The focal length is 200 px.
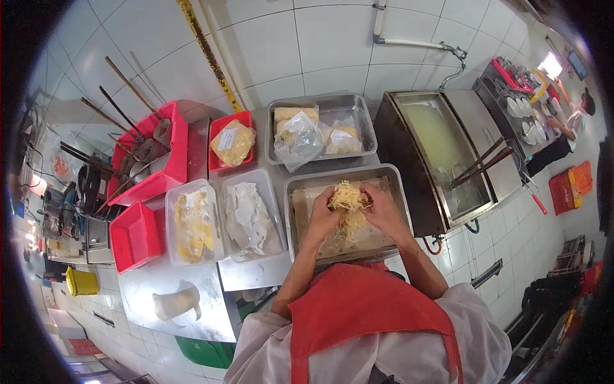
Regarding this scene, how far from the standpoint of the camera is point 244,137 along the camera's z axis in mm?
599

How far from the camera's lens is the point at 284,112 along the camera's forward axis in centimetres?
65.4

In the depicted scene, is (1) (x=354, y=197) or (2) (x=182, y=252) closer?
(1) (x=354, y=197)

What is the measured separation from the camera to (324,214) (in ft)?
1.431

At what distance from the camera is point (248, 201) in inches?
19.98

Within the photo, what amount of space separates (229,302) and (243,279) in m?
0.122

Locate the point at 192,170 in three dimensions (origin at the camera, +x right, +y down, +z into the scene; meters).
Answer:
(-0.463, -0.061, 0.659)

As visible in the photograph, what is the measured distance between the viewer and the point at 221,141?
0.622 meters

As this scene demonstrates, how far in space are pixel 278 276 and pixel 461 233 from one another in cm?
148.1

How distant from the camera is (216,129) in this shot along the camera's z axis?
2.199 ft

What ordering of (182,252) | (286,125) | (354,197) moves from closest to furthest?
(354,197)
(182,252)
(286,125)

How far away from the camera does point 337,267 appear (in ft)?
1.345

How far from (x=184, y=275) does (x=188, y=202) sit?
266mm

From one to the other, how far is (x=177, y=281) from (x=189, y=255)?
7.08 inches

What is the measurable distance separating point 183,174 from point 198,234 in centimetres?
27.7

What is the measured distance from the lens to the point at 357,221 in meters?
0.568

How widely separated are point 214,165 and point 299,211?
354 mm

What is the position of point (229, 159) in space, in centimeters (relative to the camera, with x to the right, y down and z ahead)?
(-26.8, -8.9, 60.1)

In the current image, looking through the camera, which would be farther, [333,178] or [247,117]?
[247,117]

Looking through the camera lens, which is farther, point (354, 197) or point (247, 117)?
point (247, 117)

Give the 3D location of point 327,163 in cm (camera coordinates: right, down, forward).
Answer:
(5.1, -7.3, 62.4)

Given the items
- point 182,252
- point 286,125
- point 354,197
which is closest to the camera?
point 354,197

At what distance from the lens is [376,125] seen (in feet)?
3.056
